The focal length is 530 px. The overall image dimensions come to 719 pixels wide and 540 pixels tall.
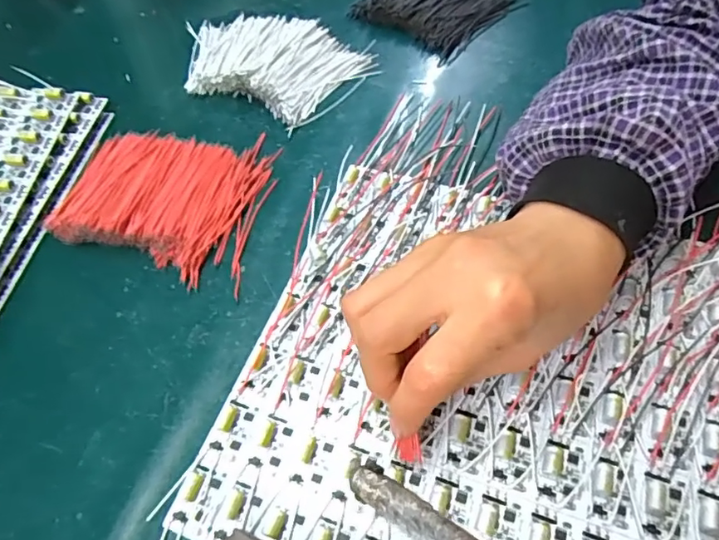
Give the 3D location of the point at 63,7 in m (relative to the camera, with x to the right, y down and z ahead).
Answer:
(-0.286, -0.253, 0.510)

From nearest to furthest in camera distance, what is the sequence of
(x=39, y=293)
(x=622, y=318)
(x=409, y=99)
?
(x=622, y=318)
(x=39, y=293)
(x=409, y=99)

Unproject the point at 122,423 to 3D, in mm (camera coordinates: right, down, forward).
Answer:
(-124, 80, 278)

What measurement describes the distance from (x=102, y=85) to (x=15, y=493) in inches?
12.40

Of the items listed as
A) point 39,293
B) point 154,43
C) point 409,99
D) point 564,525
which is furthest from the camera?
point 154,43

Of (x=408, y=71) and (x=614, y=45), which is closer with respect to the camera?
(x=614, y=45)

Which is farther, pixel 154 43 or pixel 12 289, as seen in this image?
pixel 154 43

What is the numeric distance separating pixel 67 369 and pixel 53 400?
19mm

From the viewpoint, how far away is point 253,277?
323 millimetres

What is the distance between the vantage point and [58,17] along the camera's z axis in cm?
50.3

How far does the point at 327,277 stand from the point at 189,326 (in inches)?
3.33

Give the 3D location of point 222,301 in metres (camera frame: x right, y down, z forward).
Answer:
(-0.081, 0.019, 0.314)

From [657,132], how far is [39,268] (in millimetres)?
360

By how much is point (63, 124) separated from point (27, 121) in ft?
0.089

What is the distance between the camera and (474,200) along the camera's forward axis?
333 mm

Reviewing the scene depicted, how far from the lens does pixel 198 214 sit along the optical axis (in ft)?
1.120

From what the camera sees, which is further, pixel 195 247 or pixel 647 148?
pixel 195 247

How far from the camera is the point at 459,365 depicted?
8.12 inches

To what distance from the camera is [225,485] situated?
0.256 m

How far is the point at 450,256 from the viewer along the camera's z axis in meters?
0.213

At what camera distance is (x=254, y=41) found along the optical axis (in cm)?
43.6

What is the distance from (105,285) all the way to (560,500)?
280 mm

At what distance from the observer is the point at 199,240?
33.0 centimetres
